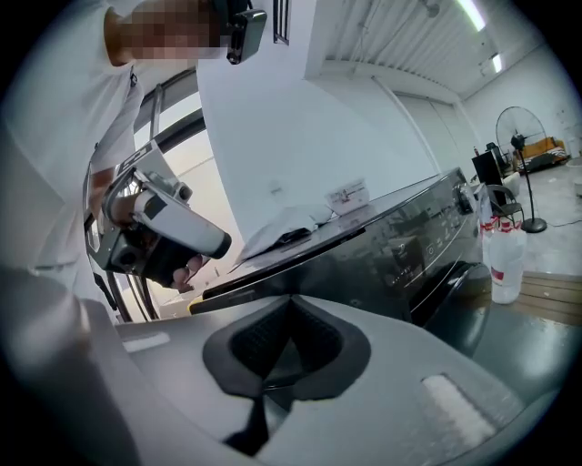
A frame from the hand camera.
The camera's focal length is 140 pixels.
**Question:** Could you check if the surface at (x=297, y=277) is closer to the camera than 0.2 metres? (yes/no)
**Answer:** yes

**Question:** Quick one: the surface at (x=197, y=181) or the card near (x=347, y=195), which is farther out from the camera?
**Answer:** surface at (x=197, y=181)

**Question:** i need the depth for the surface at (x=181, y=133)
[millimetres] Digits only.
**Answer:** 1268

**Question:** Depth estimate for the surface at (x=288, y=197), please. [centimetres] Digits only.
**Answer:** 102.8

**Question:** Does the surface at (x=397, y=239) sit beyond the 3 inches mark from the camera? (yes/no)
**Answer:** yes

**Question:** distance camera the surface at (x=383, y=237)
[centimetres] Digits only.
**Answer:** 11.9

